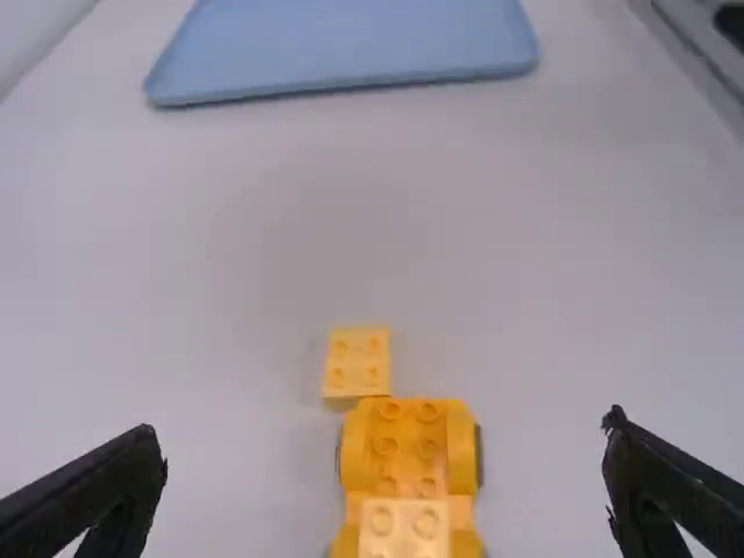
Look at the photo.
(1) Would a ruler show the small yellow brick at (357, 364) as wider than 0.8 in?
Solution: Yep
(2) For the car at (409, 459) and the small yellow brick at (357, 364), which is farther from the camera?
Solution: small yellow brick
